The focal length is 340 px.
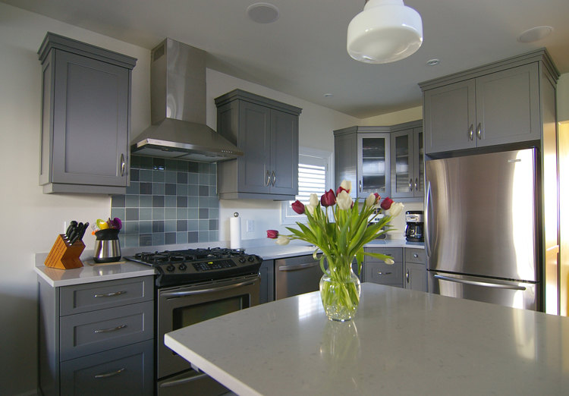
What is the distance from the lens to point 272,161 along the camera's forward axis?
3359 mm

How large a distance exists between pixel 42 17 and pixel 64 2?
30 centimetres

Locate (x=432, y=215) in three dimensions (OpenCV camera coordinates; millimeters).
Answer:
(1367, 164, 3180)

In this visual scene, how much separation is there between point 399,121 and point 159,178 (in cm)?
320

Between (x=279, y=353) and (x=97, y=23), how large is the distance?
260 centimetres

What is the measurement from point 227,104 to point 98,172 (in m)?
1.32

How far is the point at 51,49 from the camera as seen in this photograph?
2135mm

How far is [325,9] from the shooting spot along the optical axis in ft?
7.47

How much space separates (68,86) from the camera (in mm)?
2186

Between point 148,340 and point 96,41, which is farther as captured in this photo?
point 96,41

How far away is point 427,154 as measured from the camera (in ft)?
11.3

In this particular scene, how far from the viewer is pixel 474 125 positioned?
3111 mm

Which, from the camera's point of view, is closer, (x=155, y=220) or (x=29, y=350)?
(x=29, y=350)

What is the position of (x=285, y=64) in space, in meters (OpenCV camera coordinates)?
(0.01, -1.21, 3.13)

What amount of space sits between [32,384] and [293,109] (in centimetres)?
304

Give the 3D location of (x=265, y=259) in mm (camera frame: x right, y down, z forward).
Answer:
(-152, 499, 2816)

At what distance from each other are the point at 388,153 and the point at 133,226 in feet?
9.86

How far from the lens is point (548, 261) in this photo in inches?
108

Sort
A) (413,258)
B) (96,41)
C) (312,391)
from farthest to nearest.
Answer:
(413,258)
(96,41)
(312,391)

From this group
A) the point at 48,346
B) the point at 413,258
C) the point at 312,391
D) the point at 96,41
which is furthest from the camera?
the point at 413,258

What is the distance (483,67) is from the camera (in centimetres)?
306

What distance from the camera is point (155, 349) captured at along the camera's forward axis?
2.14 m
